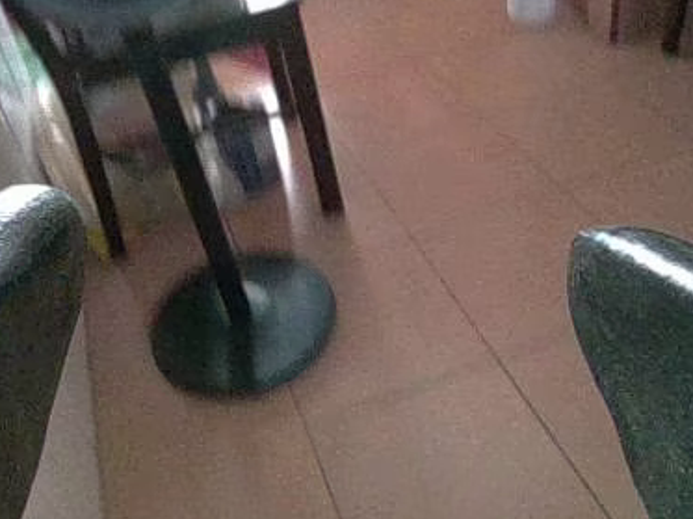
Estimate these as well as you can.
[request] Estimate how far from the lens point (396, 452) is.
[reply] 96.7 cm.
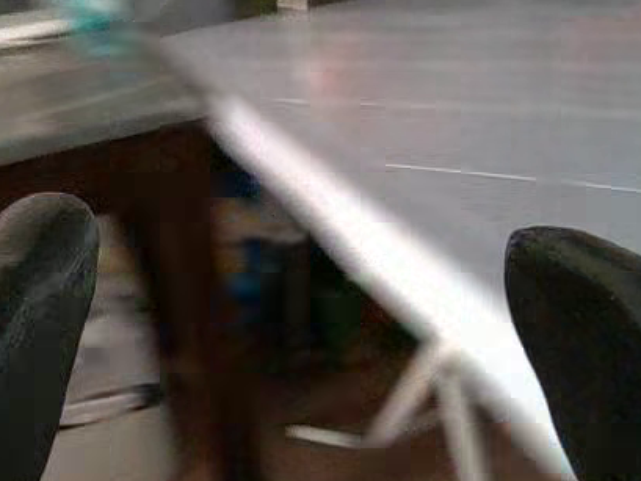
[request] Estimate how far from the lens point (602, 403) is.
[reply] 8.1 cm.
